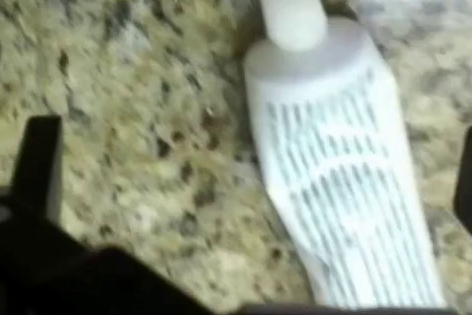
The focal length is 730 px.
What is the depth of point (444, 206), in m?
0.25
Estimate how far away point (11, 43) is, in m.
0.24
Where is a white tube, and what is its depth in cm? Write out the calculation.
Position in the image: (343, 168)
Endpoints: (258, 159), (405, 126)
Size in pixels = √((405 - 258)² + (159 - 126)²) = 151 px
True size ≈ 4.7 cm
Distance = focal length · true size / size in pixels = 730 · 4.7 / 151 = 22.7 cm
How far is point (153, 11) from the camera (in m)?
0.23
